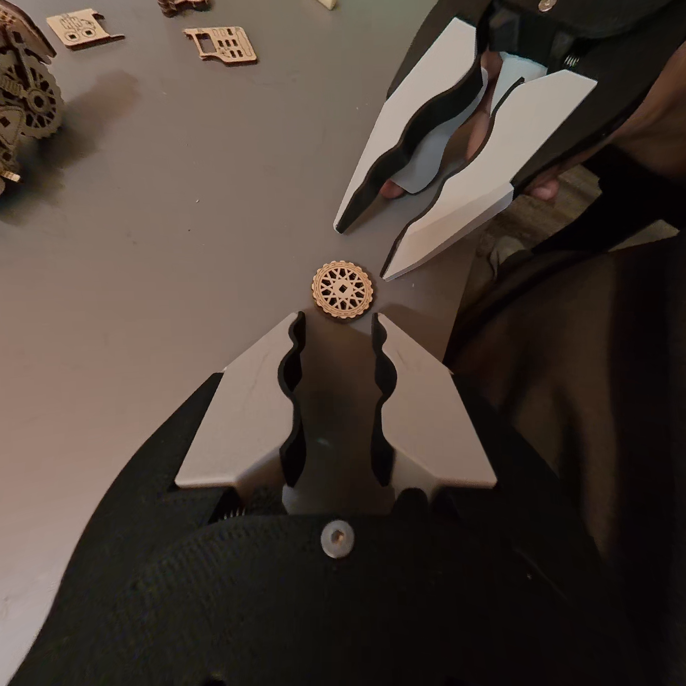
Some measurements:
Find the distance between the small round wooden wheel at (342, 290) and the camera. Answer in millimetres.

161

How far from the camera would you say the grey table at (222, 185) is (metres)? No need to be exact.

0.17

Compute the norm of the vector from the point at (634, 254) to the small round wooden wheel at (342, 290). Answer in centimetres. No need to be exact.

18

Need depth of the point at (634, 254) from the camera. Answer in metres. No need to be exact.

0.18

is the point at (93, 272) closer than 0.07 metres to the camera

nope

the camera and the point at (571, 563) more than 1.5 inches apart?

yep

